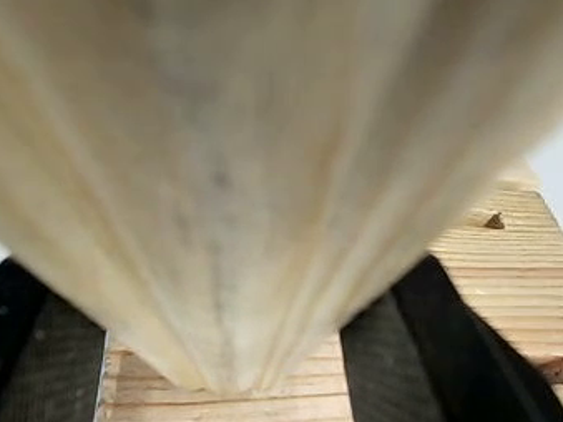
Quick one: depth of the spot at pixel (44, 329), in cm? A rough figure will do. 6 centimeters
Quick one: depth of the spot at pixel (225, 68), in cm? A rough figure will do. 5 centimeters
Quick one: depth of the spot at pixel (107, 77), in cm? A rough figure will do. 5 centimeters
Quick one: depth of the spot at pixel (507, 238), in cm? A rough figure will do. 26 centimeters
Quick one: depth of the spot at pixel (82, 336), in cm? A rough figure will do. 8 centimeters
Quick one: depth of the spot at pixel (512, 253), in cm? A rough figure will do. 26 centimeters
